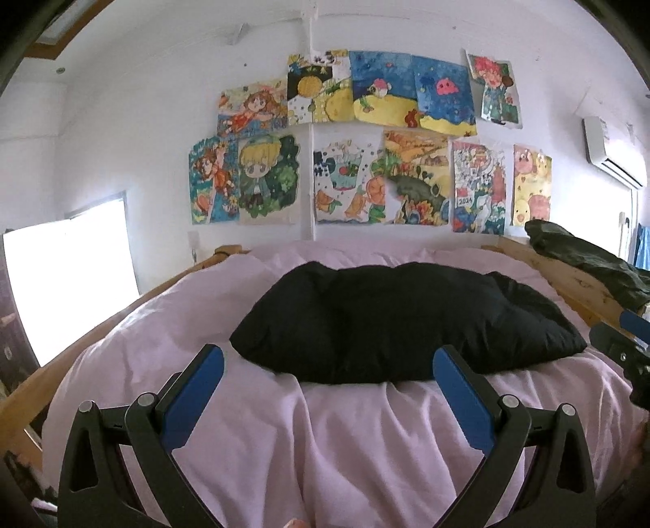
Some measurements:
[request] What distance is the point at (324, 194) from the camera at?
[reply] 33.9 in.
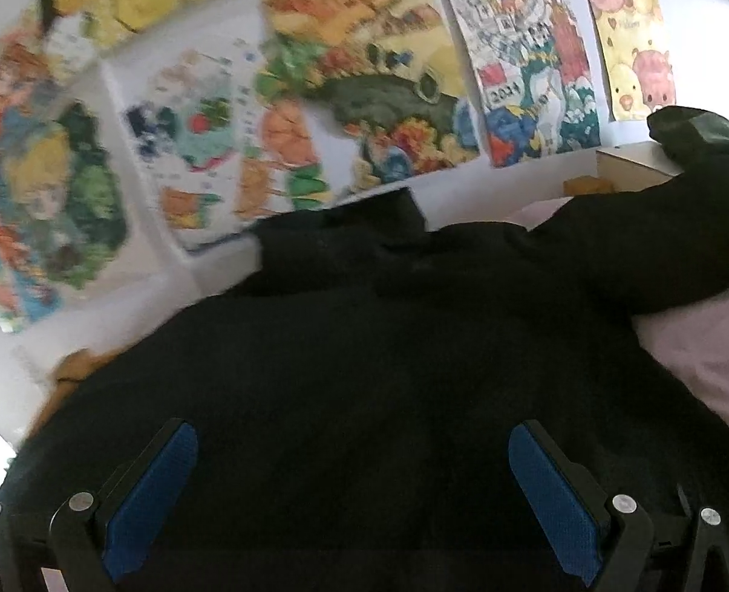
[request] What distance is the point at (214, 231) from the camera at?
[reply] 21.1 in.
